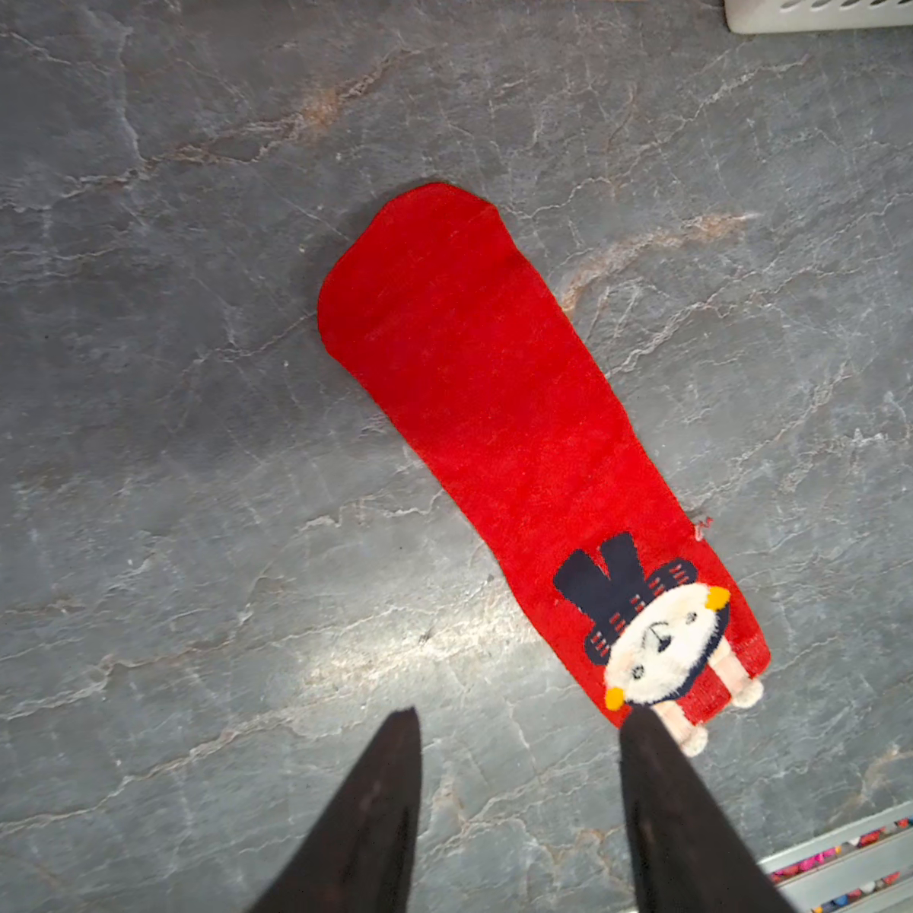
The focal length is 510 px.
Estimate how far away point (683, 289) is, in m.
0.225
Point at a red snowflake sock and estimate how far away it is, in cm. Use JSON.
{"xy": [446, 328], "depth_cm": 19.7}
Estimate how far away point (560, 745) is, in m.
0.230
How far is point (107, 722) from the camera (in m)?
0.187
